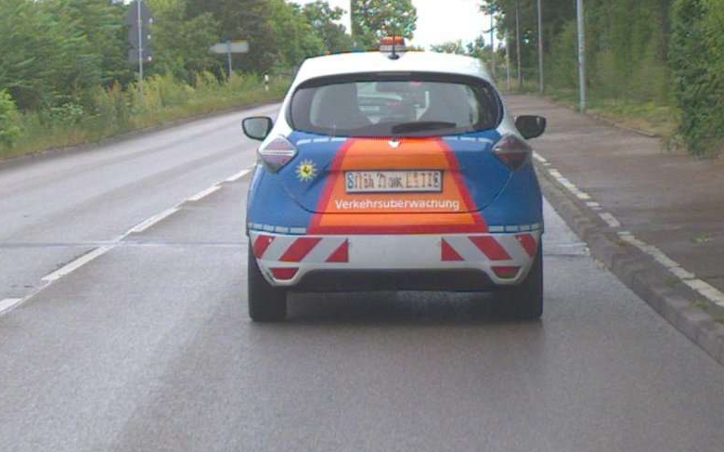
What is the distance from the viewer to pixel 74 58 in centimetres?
5966

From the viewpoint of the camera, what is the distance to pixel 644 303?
64.8ft

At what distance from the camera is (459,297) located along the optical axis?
17.3 metres

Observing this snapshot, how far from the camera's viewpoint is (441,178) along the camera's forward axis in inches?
681

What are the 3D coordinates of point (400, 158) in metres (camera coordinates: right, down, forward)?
(0.21, -0.37, 17.25)

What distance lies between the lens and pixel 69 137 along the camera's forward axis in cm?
5349

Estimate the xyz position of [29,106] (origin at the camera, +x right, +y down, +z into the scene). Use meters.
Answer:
(-5.19, -1.85, 49.41)

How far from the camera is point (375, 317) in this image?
680 inches

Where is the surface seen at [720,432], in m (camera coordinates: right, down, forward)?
(1.46, 0.84, 13.05)

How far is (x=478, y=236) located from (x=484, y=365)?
4.53ft

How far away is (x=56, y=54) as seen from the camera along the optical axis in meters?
58.8

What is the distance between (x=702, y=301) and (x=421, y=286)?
80.8 inches

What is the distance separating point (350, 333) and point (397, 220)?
71cm

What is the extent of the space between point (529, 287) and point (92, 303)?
387 cm

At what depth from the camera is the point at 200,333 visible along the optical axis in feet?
58.3

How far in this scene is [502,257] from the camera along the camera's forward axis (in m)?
17.2
